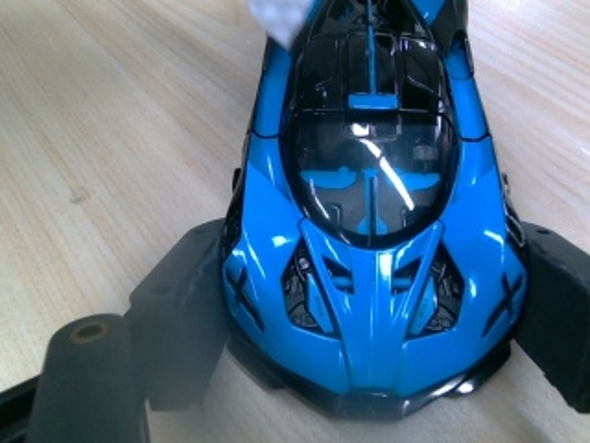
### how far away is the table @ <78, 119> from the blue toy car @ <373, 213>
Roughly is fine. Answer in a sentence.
Measured point to point, the blue toy car @ <373, 213> and the table @ <78, 119> are 12 centimetres apart.

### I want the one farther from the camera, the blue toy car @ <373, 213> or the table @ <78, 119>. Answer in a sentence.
Seen from the camera, of the blue toy car @ <373, 213> and the table @ <78, 119> the further one is the table.

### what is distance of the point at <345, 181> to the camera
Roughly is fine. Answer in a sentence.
The distance between the lens and the point at <345, 181> is 9 centimetres.

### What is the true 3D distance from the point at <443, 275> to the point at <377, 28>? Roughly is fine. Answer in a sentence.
A string stretched from the point at <443, 275> to the point at <377, 28> would measure 6 centimetres.

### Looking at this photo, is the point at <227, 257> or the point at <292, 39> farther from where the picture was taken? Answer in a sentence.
Of the point at <227, 257> and the point at <292, 39>, the more remote from the camera is the point at <292, 39>.

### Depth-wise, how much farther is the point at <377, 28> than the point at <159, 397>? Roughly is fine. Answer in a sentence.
The front-to-back separation from the point at <159, 397> back to the point at <377, 28> is 3 centimetres.

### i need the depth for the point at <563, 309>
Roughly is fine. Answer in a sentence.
Looking through the camera, the point at <563, 309> is about 6 centimetres away.

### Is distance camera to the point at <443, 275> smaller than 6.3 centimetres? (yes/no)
No.

